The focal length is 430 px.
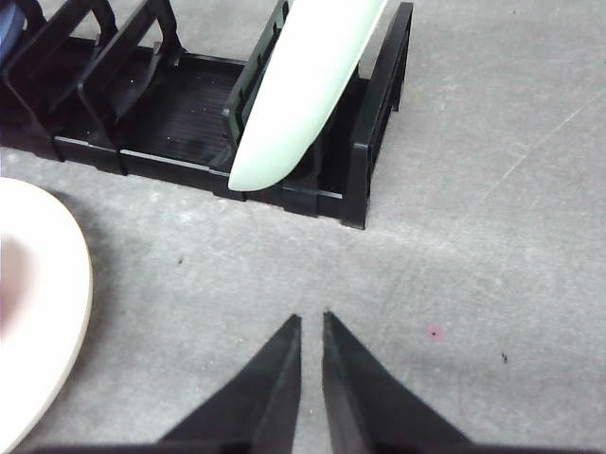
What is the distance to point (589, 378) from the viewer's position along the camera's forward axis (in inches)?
8.56

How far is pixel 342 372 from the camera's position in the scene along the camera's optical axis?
0.089 meters

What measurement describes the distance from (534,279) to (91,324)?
0.849ft

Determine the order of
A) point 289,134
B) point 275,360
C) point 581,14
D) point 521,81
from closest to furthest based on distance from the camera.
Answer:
point 275,360 → point 289,134 → point 521,81 → point 581,14

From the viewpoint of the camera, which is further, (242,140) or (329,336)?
(242,140)

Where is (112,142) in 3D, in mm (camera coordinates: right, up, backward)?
(-132, 56, -286)

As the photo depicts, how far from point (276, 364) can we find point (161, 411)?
0.165 meters

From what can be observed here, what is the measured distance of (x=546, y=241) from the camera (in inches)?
10.14

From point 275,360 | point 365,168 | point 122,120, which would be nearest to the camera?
point 275,360

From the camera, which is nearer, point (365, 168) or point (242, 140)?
point (242, 140)

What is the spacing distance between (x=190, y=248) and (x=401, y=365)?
0.480 feet

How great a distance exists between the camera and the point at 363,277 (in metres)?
0.255

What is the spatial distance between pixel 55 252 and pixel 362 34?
23.2 centimetres

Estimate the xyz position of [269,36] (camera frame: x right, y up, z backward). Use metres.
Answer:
(-0.026, 0.116, -0.263)

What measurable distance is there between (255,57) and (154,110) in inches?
4.59

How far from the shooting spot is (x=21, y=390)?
23.1 cm

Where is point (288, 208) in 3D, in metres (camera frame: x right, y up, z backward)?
(-0.015, 0.011, -0.279)

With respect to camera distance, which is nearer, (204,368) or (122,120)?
(204,368)

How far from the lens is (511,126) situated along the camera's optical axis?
0.998 ft

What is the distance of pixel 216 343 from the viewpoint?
0.242 m

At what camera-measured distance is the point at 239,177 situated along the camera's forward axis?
0.201 m

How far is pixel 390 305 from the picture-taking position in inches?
9.65

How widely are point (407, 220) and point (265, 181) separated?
0.107m
